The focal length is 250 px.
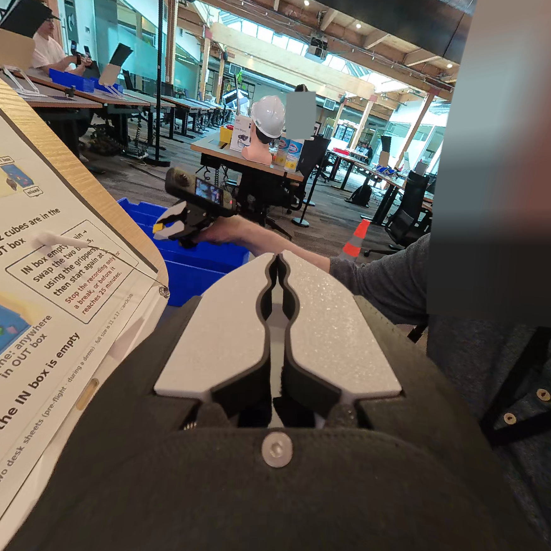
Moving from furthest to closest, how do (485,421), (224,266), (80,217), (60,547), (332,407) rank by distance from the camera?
1. (224,266)
2. (485,421)
3. (80,217)
4. (332,407)
5. (60,547)

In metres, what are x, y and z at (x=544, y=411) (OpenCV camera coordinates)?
(0.281, 0.141, 0.263)

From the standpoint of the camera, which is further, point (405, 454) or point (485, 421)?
point (485, 421)

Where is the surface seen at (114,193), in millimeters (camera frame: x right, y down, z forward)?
(-1586, -812, 2517)

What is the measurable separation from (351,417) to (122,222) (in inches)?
10.81

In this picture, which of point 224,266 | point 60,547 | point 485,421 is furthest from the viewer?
point 224,266

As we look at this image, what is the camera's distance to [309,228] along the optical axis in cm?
330.2

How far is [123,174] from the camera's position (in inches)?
119.33

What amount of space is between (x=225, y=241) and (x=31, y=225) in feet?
1.116

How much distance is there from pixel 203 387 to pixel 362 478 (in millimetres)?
39

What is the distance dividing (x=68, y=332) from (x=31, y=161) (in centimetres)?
13.6

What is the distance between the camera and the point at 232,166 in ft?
5.577

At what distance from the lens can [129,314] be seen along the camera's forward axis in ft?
0.672

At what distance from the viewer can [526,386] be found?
28.1 cm

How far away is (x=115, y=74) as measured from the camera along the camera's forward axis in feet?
9.071

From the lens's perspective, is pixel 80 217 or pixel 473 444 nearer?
pixel 473 444

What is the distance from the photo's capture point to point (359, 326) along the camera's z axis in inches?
3.19

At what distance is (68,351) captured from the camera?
0.506 ft

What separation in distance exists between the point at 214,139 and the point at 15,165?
7.010ft

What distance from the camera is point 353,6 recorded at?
3.138 meters

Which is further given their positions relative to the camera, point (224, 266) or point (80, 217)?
point (224, 266)

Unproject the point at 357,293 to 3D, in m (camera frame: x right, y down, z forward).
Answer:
(0.164, 0.035, 0.506)
